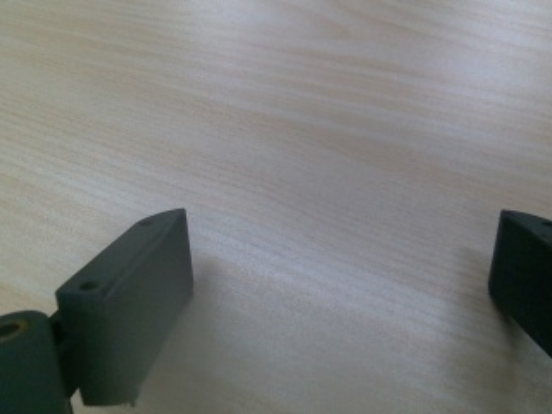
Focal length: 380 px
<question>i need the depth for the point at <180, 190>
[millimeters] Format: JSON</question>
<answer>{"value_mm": 119}</answer>
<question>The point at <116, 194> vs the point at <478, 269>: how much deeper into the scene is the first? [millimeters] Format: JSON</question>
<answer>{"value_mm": 21}</answer>
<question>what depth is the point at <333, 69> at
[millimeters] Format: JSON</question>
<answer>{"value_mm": 140}</answer>
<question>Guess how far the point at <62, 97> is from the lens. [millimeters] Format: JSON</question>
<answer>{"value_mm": 142}</answer>
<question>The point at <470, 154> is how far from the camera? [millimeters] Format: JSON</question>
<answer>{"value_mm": 117}</answer>
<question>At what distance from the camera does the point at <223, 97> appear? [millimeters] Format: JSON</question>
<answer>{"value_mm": 137}</answer>
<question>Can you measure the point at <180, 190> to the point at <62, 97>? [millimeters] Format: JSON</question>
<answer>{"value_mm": 63}</answer>
